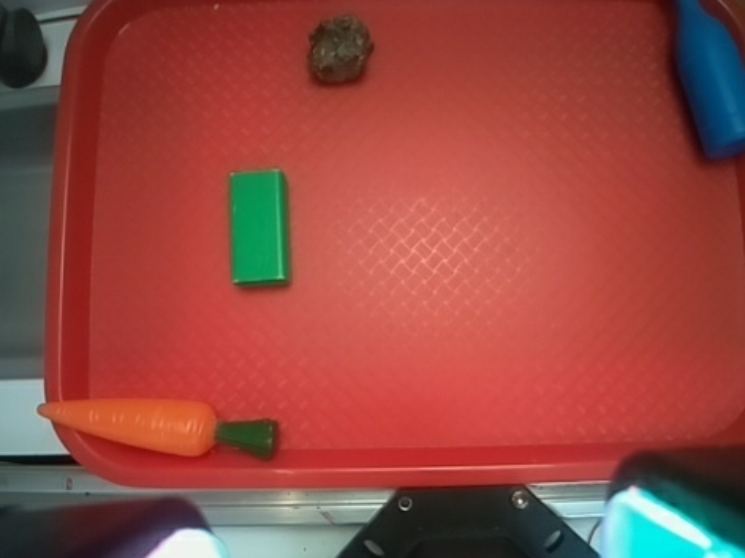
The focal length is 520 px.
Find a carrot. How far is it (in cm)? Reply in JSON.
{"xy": [147, 424], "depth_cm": 25.3}
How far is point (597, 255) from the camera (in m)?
0.29
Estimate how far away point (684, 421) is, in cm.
28.1
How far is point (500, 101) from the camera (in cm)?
29.2
